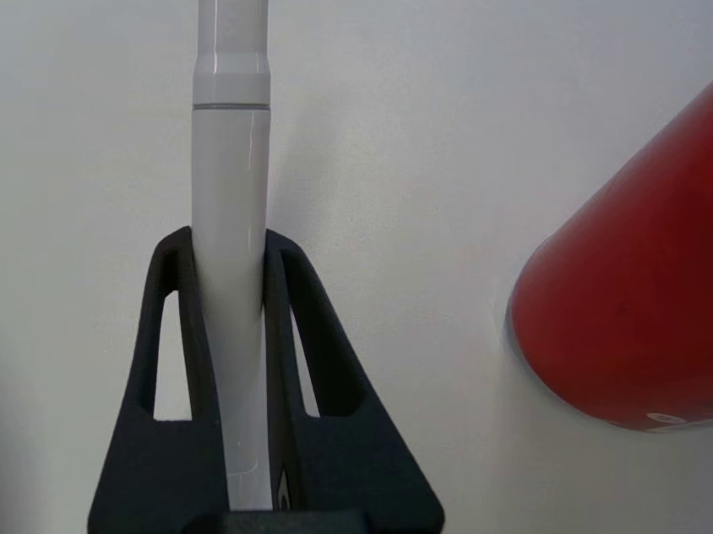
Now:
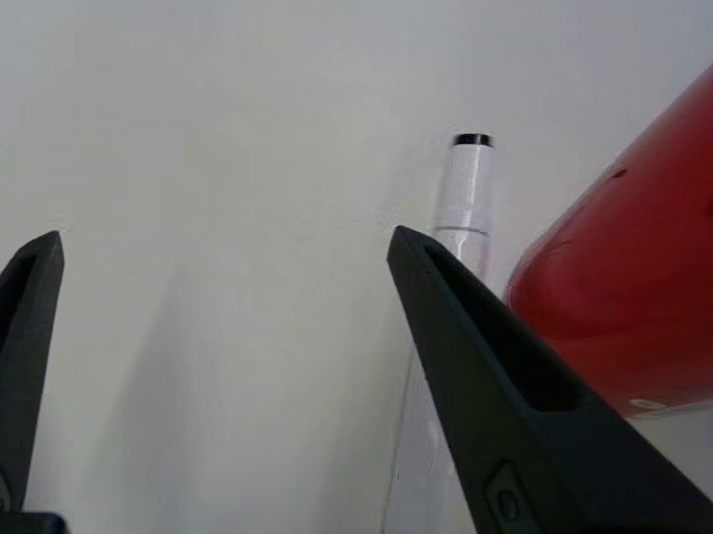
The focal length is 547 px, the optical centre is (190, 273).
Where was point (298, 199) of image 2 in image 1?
[287, 202]
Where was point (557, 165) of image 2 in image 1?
[552, 170]
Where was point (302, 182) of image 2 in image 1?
[291, 185]
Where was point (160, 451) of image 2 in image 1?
hidden
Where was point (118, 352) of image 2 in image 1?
[99, 358]
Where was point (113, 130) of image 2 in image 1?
[99, 129]
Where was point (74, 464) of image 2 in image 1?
[51, 474]
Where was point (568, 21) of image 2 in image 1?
[564, 23]
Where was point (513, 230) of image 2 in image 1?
[506, 237]
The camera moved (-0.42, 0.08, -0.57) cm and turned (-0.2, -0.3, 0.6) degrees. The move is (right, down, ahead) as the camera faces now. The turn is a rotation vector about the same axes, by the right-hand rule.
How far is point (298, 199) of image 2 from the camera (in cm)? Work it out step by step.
Same point in image 1: (287, 202)
Lens distortion: small
Corrected for the turn = (287, 202) rotated by (0.2, 0.3, -0.6) degrees = (289, 199)
Parallax in x = 289 - 298 = -9 px, too small to triangulate
Depth ≈ 19.8 cm
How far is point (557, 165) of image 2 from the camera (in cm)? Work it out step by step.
Same point in image 1: (552, 170)
Lens distortion: small
Corrected for the turn = (552, 170) rotated by (0.2, 0.3, -0.6) degrees = (555, 164)
Parallax in x = 555 - 557 = -2 px, too small to triangulate
Depth ≈ 18.1 cm
